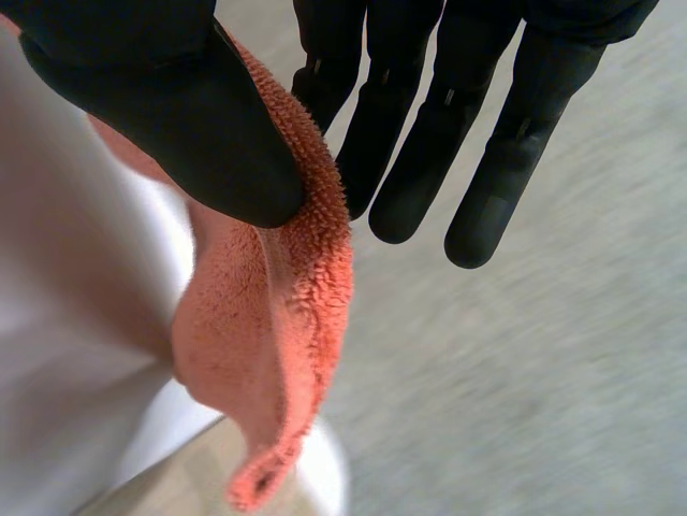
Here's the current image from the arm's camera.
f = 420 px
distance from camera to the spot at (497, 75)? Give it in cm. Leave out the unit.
53.0
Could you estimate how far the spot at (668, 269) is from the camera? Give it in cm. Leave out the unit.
54.5
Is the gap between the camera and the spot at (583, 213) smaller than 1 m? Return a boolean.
true
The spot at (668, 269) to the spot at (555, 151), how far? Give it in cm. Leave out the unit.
21.4
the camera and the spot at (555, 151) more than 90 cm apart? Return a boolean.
false
